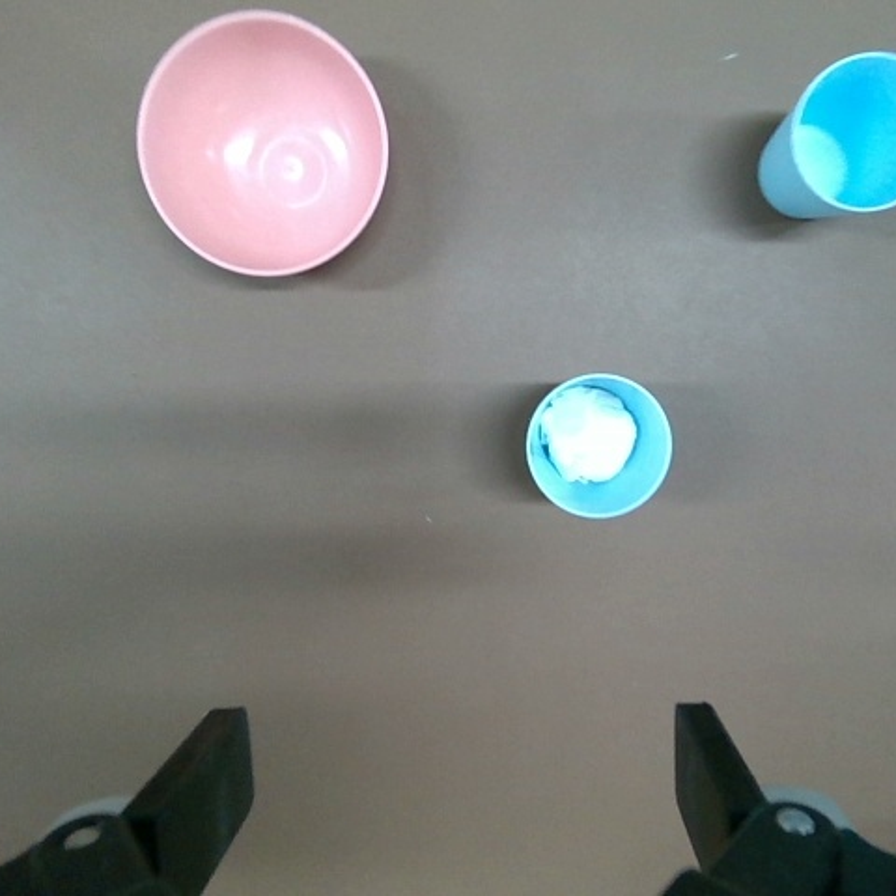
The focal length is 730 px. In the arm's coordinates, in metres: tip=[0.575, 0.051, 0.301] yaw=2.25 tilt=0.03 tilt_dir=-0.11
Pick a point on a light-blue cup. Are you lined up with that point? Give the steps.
Light-blue cup: pixel (857, 148)
Spot straight below the gripper: (499, 481)
Gap right in the image ≈ 0.211 m
Gap up in the image ≈ 0.198 m
Image right, in the arm's axes = (cos(yaw), sin(yaw)) = (cos(2.25), sin(2.25)) = (-0.628, 0.778)
Image up, in the arm's axes = (-sin(yaw), cos(yaw)) = (-0.778, -0.628)
Move = gap right × image right + gap up × image up = 0.211 × (-0.628, 0.778) + 0.198 × (-0.778, -0.628) = (-0.287, 0.040) m
Goal = tip + move = (0.575, 0.051) + (-0.287, 0.040) = (0.288, 0.091) m
Length of the move = √((-0.287)² + 0.040²) = 0.290 m
Lined up (within 0.02 m)? 0.290 ≥ 0.02, so no
